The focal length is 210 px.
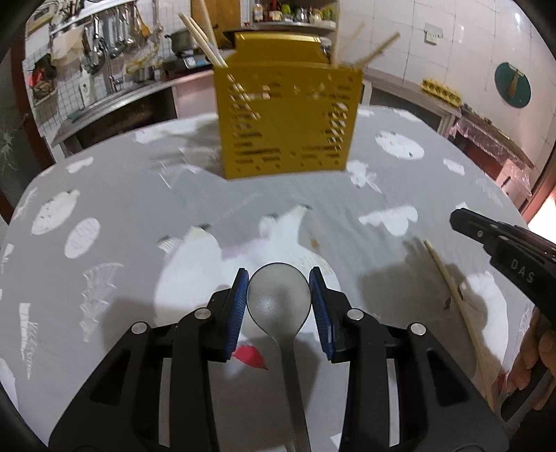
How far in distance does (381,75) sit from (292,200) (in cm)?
142.8

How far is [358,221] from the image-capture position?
8.05 inches

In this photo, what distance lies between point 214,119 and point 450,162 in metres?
0.46

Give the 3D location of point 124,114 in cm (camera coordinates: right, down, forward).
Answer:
(-70.9, -49.5, 70.8)

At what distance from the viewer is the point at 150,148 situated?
288 millimetres

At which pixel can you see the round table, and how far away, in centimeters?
(122,209), 20.5 centimeters

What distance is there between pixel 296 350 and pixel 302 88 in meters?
0.22

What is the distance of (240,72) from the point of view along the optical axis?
0.512ft

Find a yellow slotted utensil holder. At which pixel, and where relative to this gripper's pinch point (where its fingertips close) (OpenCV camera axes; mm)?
(285, 122), offset (8, -136, 73)

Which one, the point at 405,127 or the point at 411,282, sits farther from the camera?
the point at 405,127

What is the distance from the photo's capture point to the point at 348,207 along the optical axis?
0.22 metres

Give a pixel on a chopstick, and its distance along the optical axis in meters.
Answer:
(452, 289), 0.150 meters

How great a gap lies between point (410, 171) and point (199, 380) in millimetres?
337

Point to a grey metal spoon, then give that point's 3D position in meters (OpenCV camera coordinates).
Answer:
(280, 306), at (0.001, 0.045, 0.108)

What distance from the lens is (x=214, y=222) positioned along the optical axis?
19.9cm

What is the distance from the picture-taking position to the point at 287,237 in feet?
0.62

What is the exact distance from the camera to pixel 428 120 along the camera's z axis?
0.89 m

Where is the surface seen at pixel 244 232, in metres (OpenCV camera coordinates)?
(-0.030, 0.010, 0.192)

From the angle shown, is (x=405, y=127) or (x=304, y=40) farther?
(x=405, y=127)

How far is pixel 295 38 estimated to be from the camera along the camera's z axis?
19.1 centimetres

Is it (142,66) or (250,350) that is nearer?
(250,350)
